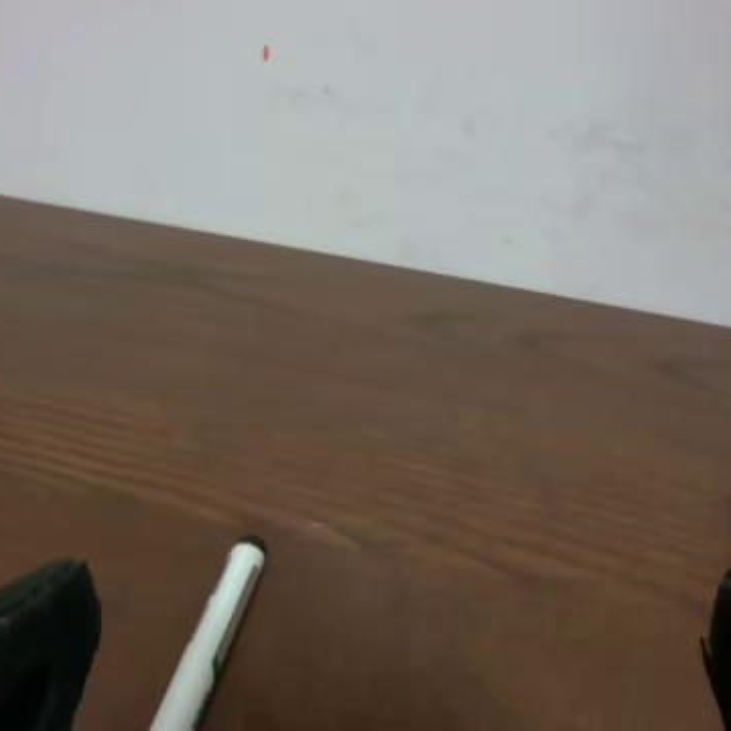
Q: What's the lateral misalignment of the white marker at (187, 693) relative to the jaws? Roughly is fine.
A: left by 8 centimeters
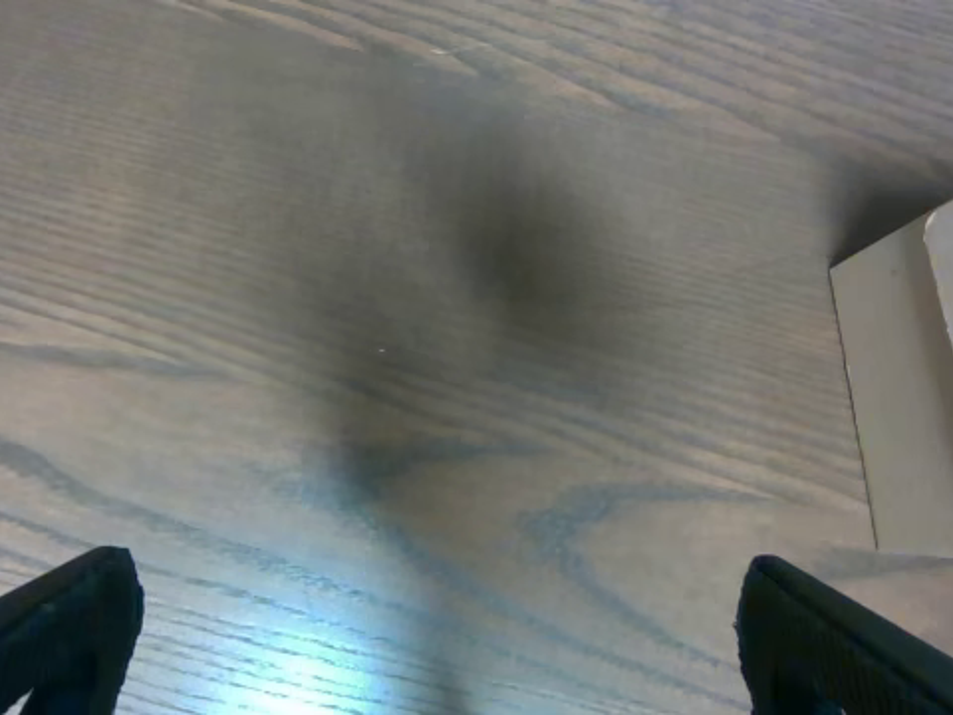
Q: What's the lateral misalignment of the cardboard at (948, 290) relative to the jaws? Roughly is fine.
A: right by 19 centimeters
